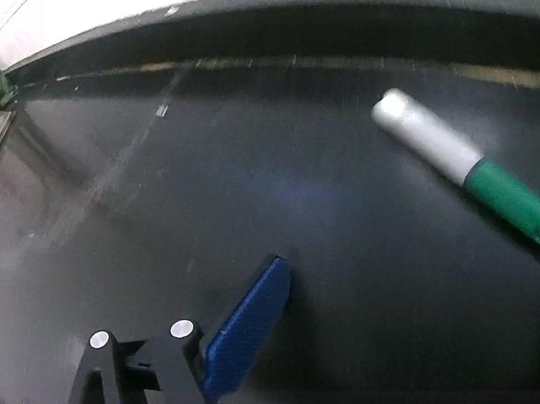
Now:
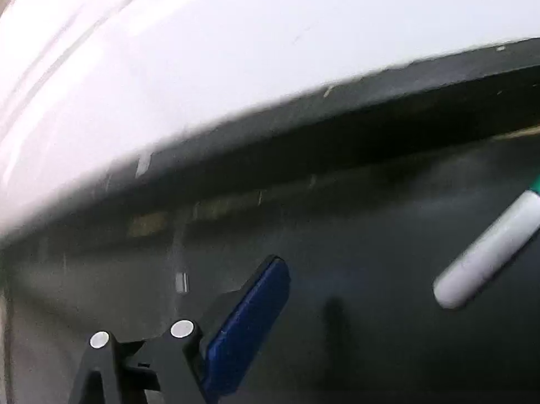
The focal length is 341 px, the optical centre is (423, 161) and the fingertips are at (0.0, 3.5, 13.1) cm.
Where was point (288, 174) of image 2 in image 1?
[277, 48]
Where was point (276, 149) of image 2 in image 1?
[273, 22]
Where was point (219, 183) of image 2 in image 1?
[224, 42]
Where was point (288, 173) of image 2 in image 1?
[277, 47]
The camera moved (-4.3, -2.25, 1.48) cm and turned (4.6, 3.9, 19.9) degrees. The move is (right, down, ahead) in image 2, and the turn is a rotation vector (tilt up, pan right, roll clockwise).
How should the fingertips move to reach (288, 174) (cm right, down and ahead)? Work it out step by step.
Same point in image 1: (277, 48)
Lens distortion: too large to triangulate
Depth ≈ 15.3 cm
Right of the camera ≈ -6.4 cm
Down from the camera ≈ 0.6 cm
Offset = (right, down, depth) − fingertips = (-6.4, 0.6, 15.3) − (0.0, 3.5, 13.1) = (-6.4, -2.9, 2.2) cm
Is that point where the fingertips would close? no
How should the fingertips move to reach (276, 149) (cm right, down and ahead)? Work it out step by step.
Same point in image 1: (273, 22)
Lens distortion: too large to triangulate
Depth ≈ 13.9 cm
Right of the camera ≈ -6.4 cm
Down from the camera ≈ -0.5 cm
Offset = (right, down, depth) − fingertips = (-6.4, -0.5, 13.9) − (0.0, 3.5, 13.1) = (-6.4, -4.0, 0.8) cm
Is that point where the fingertips would close? no
